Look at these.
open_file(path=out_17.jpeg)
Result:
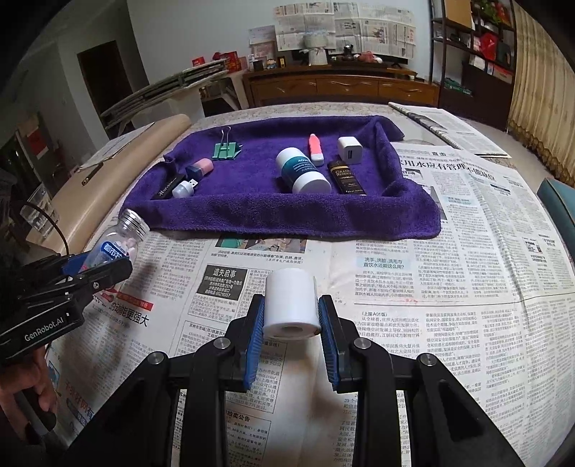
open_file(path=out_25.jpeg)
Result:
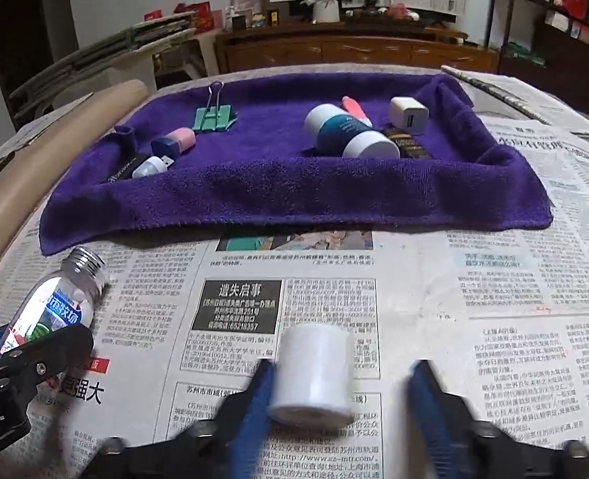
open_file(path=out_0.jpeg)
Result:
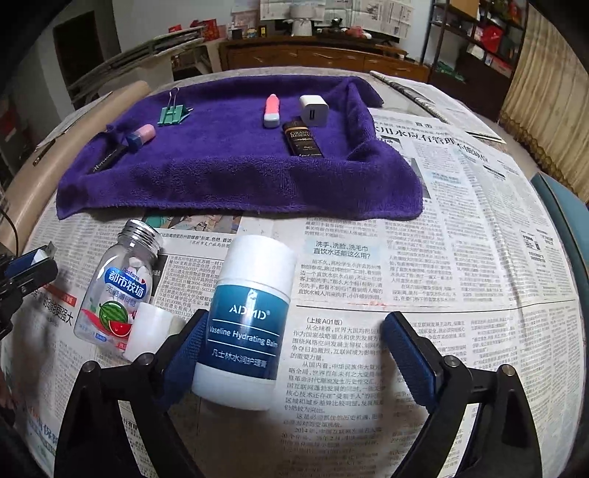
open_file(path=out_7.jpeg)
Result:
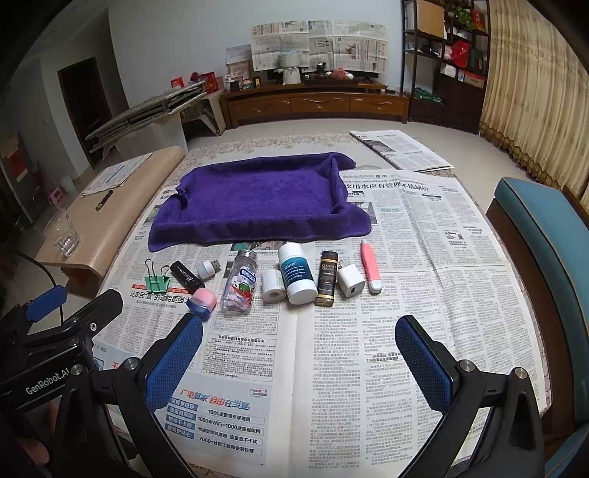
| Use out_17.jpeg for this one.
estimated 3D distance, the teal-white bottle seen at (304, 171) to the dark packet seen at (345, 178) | 52 mm |
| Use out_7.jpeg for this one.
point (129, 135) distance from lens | 1124 mm |
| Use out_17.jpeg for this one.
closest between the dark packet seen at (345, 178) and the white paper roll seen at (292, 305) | the white paper roll |
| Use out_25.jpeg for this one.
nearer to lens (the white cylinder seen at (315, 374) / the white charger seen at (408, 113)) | the white cylinder |
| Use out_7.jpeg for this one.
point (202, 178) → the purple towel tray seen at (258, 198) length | 172 mm |
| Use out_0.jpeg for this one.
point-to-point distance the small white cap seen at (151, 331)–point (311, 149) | 167 mm |
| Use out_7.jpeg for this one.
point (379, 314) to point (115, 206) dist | 598 mm |
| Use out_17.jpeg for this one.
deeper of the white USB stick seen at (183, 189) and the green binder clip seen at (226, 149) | the green binder clip |
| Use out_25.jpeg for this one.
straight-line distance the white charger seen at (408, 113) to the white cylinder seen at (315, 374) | 228 mm |
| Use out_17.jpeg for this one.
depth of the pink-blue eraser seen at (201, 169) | 276 mm |
